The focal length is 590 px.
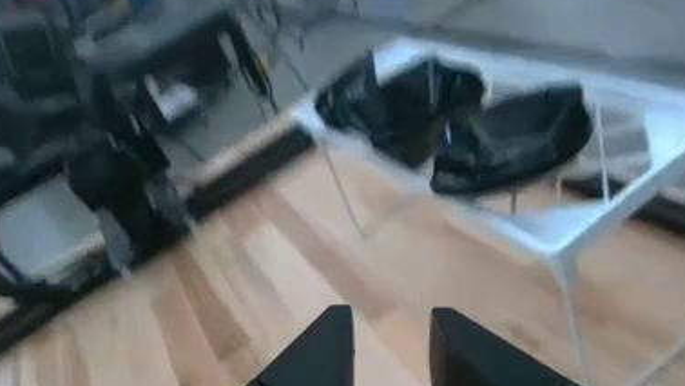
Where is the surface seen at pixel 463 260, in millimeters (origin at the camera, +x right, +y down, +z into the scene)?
(105, 59, 513)

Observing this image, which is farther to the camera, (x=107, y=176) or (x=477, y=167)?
(x=107, y=176)

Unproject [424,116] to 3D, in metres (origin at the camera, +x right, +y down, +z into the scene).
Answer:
(0.054, -0.049, 0.390)

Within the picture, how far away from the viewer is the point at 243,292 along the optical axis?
593mm

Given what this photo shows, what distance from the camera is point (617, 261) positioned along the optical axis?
45.1 cm

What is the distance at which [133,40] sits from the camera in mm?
1370

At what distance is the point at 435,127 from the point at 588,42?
2567 millimetres

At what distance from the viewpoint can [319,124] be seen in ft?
1.532

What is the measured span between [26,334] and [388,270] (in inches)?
19.57

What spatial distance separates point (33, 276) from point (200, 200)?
259mm

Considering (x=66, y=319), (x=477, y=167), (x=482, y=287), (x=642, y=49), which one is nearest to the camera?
(x=477, y=167)

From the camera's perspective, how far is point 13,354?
2.250 feet

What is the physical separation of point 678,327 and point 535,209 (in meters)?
0.160

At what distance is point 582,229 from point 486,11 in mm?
3266

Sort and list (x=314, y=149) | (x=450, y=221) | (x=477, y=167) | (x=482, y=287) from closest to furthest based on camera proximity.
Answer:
(x=477, y=167) < (x=482, y=287) < (x=450, y=221) < (x=314, y=149)

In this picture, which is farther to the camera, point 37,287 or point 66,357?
point 37,287

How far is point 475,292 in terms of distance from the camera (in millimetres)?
477

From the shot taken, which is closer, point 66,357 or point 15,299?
point 66,357

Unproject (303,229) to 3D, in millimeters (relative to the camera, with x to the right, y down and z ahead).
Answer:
(-42, 40, 641)

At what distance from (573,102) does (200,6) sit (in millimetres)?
1201

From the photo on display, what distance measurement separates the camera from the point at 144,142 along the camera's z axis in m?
0.786

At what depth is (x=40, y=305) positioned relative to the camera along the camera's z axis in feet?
2.494

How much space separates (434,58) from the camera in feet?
1.379
